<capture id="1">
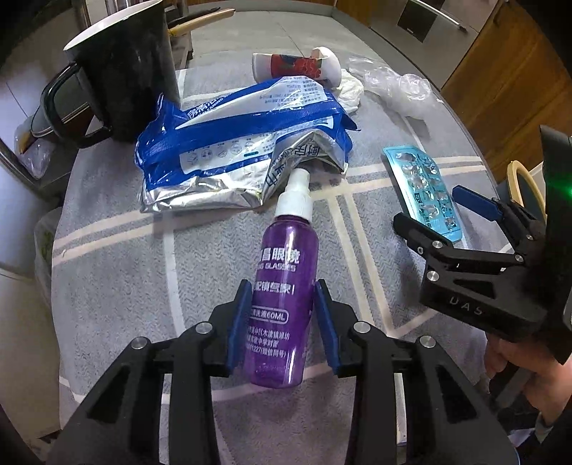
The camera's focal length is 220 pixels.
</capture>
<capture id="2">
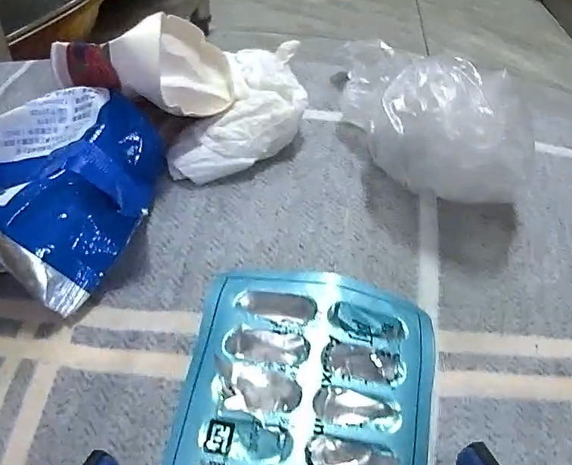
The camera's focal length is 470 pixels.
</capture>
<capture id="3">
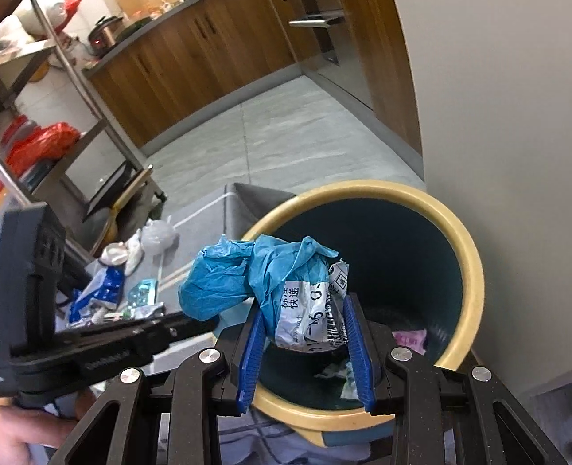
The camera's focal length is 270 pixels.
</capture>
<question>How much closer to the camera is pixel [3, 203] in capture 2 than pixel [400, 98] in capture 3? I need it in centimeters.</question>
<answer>36.4cm</answer>
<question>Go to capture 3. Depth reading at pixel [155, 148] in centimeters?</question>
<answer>about 168.8cm</answer>
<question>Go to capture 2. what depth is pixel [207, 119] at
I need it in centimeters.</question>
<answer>about 18.7cm</answer>
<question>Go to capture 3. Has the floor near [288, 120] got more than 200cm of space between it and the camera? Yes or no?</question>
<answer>no</answer>
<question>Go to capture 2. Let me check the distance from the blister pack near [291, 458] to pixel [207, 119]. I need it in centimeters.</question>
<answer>about 13.6cm</answer>
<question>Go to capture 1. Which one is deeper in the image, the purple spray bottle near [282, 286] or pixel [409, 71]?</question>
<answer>pixel [409, 71]</answer>
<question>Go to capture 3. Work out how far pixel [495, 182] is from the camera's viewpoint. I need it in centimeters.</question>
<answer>about 17.4cm</answer>
